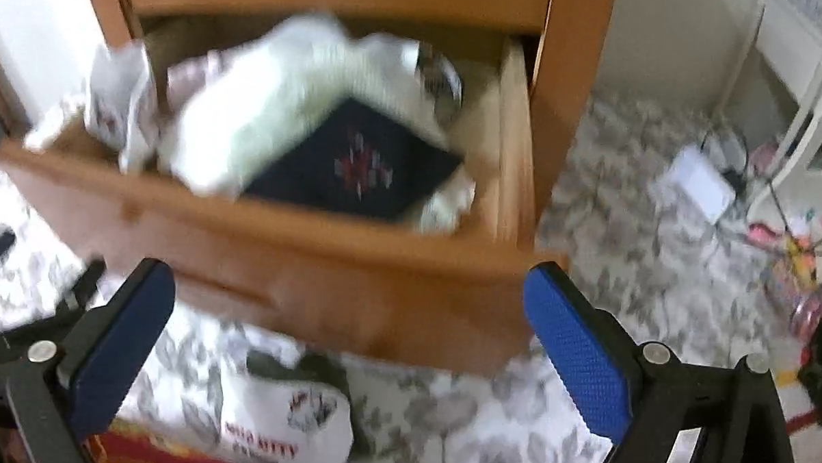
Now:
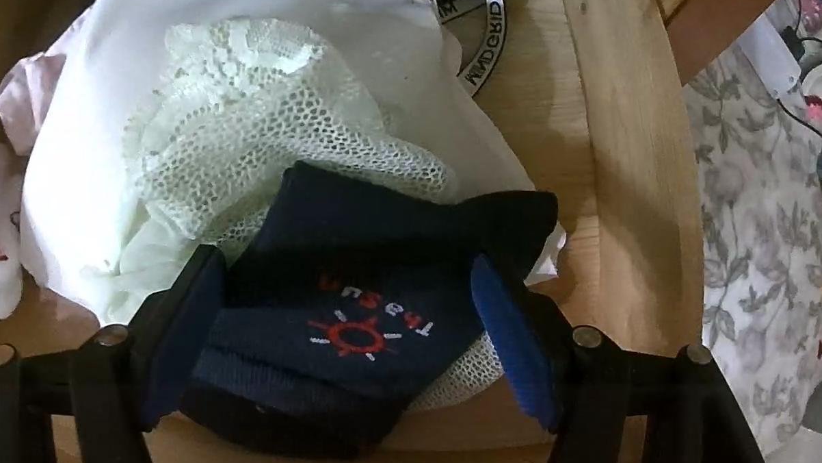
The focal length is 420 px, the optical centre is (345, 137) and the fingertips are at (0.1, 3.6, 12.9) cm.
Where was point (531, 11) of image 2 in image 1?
[480, 104]
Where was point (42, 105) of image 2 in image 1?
[211, 79]
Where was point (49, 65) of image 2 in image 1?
[221, 61]
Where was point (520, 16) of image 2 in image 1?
[473, 105]
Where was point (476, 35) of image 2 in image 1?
[447, 109]
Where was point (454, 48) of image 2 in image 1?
[431, 102]
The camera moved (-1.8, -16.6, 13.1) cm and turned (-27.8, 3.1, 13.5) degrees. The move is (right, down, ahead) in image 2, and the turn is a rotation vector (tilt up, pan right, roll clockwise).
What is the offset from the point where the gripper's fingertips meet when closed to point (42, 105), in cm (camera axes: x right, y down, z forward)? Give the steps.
Match in image 1: (211, 79)
Lens distortion: large, but it mostly cancels out here
Corrected for the turn = (211, 79) rotated by (27.8, -3.1, -13.5) degrees = (116, -118)
Parallax in y = -118 - 105 = -223 px
Pixels from centre = -118 - 137 = -255 px
Depth = (focal length * move down - pixels from centre * move ahead) / parallax = (420 * (-16.6) - (-255) * 13.1) / (-223) = (-6972 - (-3340.5)) / (-223) = -3631.5 / (-223) = 16.3 cm
Right of the camera ~ -14.6 cm
Down from the camera ~ -1.6 cm
Offset = (right, down, depth) - fingertips = (-14.6, -1.6, 16.3) - (0.1, 3.6, 12.9) = (-14.7, -5.2, 3.4) cm
Between the fingers? no
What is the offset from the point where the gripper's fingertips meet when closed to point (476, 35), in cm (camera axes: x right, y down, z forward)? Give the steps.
Match in image 1: (447, 109)
Lens distortion: small
Corrected for the turn = (447, 109) rotated by (27.8, -3.1, -13.5) degrees = (402, -144)
Parallax in y = -144 - 35 = -179 px
Pixels from centre = -144 - 137 = -281 px
Depth = (focal length * move down - pixels from centre * move ahead) / parallax = (420 * (-16.6) - (-281) * 13.1) / (-179) = (-6972 - (-3681.1)) / (-179) = -3290.9 / (-179) = 18.4 cm
Right of the camera ~ 6.1 cm
Down from the camera ~ -4.7 cm
Offset = (right, down, depth) - fingertips = (6.1, -4.7, 18.4) - (0.1, 3.6, 12.9) = (6.0, -8.3, 5.5) cm
Between the fingers? no
